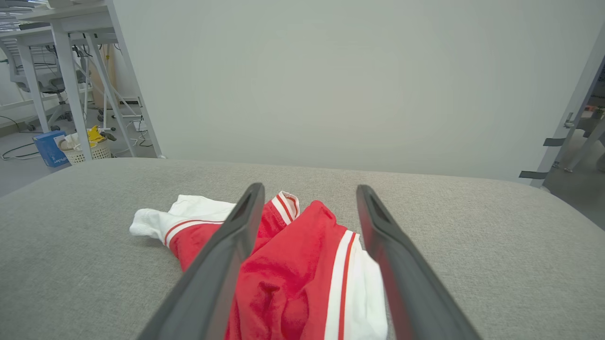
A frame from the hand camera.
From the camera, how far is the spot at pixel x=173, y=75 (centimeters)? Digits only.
69.3

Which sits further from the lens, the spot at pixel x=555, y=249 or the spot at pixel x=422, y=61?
spot at pixel x=422, y=61

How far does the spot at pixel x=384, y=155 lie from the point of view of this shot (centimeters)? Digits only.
65.4

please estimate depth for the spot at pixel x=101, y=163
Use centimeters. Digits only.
53.8

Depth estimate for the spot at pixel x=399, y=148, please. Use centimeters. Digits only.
63.5

